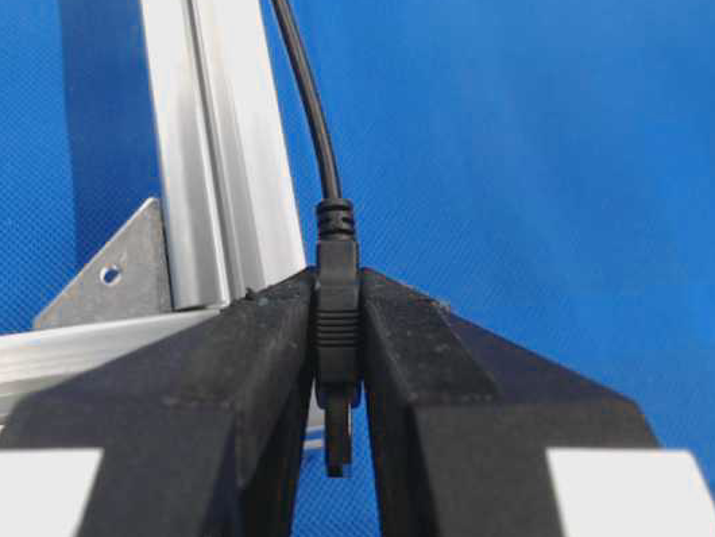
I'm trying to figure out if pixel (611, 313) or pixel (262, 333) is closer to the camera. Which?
pixel (262, 333)
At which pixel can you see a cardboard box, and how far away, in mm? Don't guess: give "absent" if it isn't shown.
absent
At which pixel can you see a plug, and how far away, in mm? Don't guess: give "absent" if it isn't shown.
(339, 331), 119 millimeters
